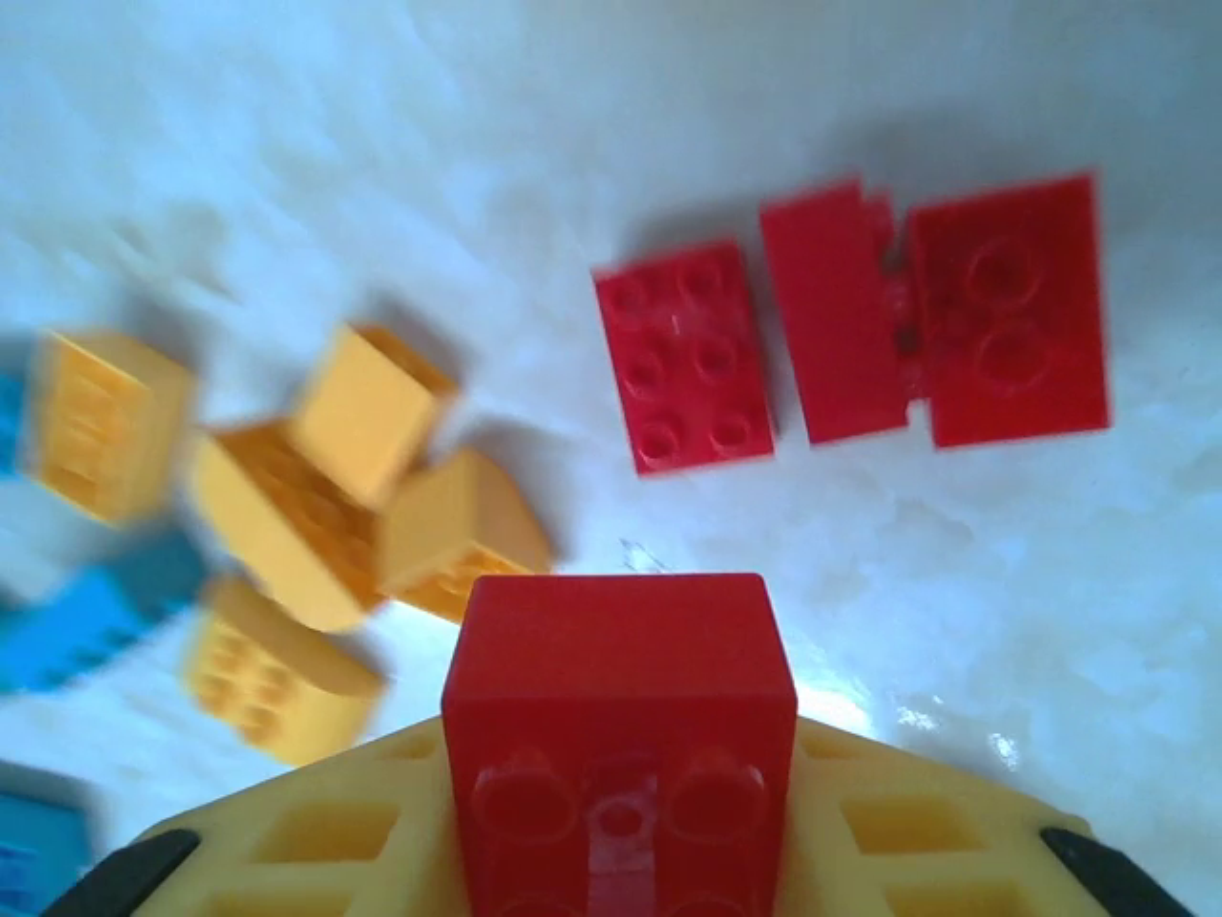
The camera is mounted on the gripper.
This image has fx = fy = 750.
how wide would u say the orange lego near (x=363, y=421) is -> 33 millimeters
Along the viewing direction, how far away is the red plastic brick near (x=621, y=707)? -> 66 millimeters
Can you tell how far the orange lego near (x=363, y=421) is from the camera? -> 193 millimeters
